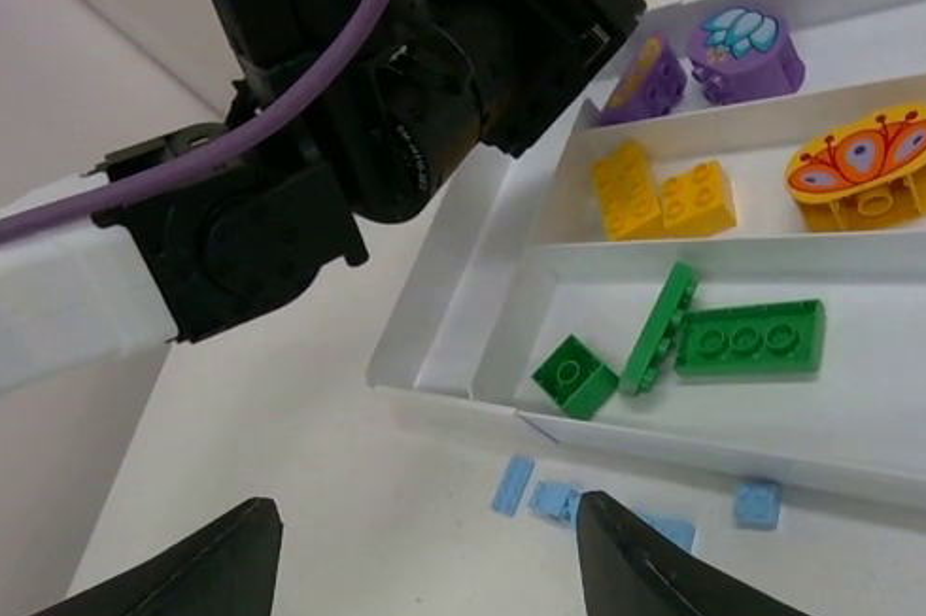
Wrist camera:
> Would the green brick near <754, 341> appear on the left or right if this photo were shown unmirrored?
right
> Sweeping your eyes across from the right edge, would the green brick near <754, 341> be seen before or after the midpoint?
before
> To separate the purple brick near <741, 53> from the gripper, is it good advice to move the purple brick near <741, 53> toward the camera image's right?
yes
